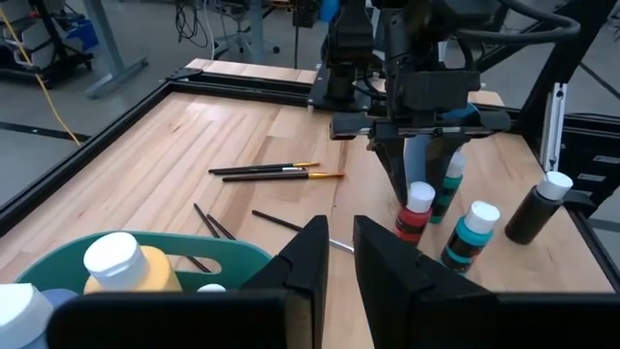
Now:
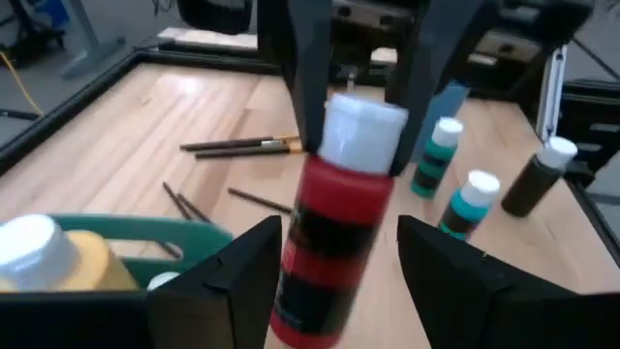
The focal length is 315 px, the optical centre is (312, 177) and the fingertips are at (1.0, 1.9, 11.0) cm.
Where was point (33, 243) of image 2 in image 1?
[122, 255]
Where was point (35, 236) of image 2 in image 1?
[122, 249]
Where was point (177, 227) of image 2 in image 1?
[217, 244]
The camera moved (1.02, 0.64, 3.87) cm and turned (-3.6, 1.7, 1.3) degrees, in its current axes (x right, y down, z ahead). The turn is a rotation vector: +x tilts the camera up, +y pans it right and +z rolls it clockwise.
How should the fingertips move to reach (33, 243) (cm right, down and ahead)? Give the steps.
In image 1: (122, 255)
Lens distortion: small
Without the rotation = (122, 255) rotated by (3.6, -1.7, -1.3) degrees = (113, 240)
Parallax in x = 113 − 33 = 80 px
Pixels from centre = 113 − 312 = -199 px
Depth = (focal length × move right − pixels from centre × move ahead) ÷ parallax = (315 × 1.02 − (-199) × 3.87) ÷ 80 = (321.3 − (-770.13)) ÷ 80 = 1091.43 ÷ 80 = 13.6 cm
Right of the camera ≈ -12.2 cm
Down from the camera ≈ 2.9 cm
Offset = (right, down, depth) − fingertips = (-12.2, 2.9, 13.6) − (1.0, 1.9, 11.0) = (-13.2, 1.0, 2.6) cm
Between the fingers? no
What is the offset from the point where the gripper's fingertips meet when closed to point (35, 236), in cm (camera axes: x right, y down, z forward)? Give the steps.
In image 1: (122, 249)
Lens distortion: small
Without the rotation = (122, 249) rotated by (3.6, -1.7, -1.3) degrees = (113, 234)
Parallax in x = 113 − 35 = 78 px
Pixels from centre = 113 − 312 = -199 px
Depth = (focal length × move right − pixels from centre × move ahead) ÷ parallax = (315 × 1.02 − (-199) × 3.87) ÷ 78 = (321.3 − (-770.13)) ÷ 78 = 1091.43 ÷ 78 = 14.0 cm
Right of the camera ≈ -12.5 cm
Down from the camera ≈ 2.7 cm
Offset = (right, down, depth) − fingertips = (-12.5, 2.7, 14.0) − (1.0, 1.9, 11.0) = (-13.5, 0.8, 3.0) cm
Between the fingers? no
